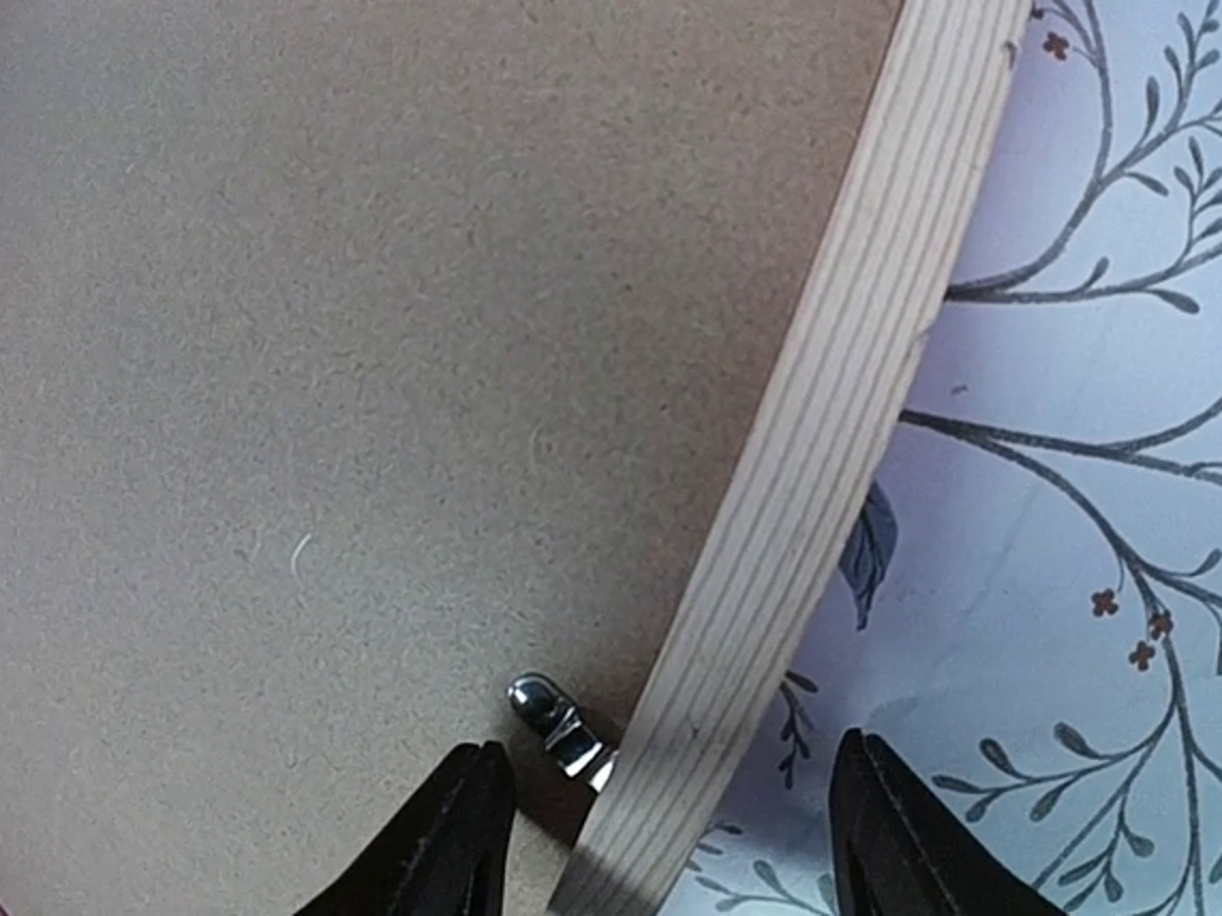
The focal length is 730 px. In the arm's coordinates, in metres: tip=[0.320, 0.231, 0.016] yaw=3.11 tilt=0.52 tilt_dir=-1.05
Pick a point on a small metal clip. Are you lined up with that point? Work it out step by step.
Small metal clip: at (546, 707)
Going straight down, the gripper lands at: (666, 776)
Offset right in the picture ≈ -0.019 m
Offset up in the picture ≈ 0.008 m
Picture right, in the arm's axes = (cos(yaw), sin(yaw)) = (cos(3.11), sin(3.11)) = (-1.000, 0.032)
Picture up, in the arm's axes = (-sin(yaw), cos(yaw)) = (-0.032, -1.000)
Move = offset right × picture right + offset up × picture up = -0.019 × (-1.000, 0.032) + 0.008 × (-0.032, -1.000) = (0.019, -0.009) m
New position = tip + move = (0.320, 0.231) + (0.019, -0.009) = (0.339, 0.222) m
Distance to move = √(0.019² + (-0.009)²) = 0.021 m
Lined up (within 0.02 m)? 0.021 ≥ 0.02, so no
